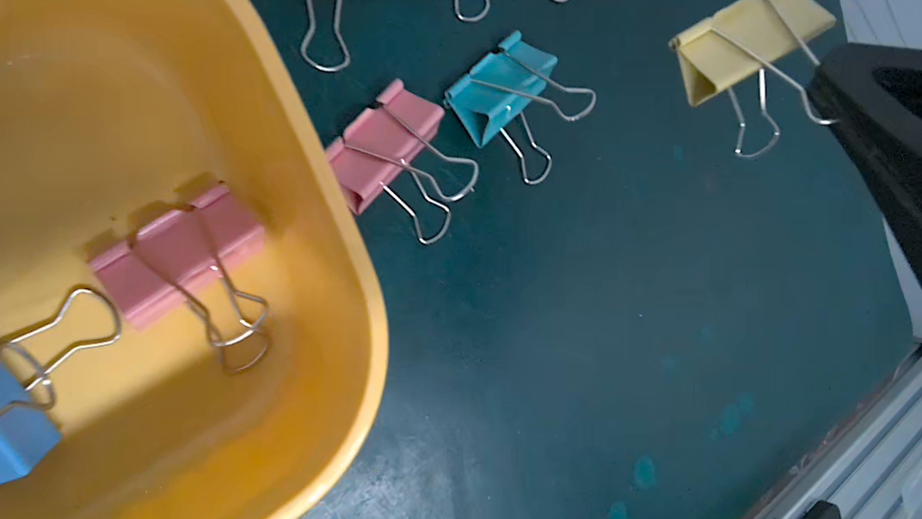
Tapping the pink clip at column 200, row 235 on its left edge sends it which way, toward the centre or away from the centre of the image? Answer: Toward the centre.
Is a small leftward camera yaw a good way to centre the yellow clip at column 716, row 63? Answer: No.
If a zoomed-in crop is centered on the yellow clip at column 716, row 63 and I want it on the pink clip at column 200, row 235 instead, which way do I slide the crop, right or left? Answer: Left.
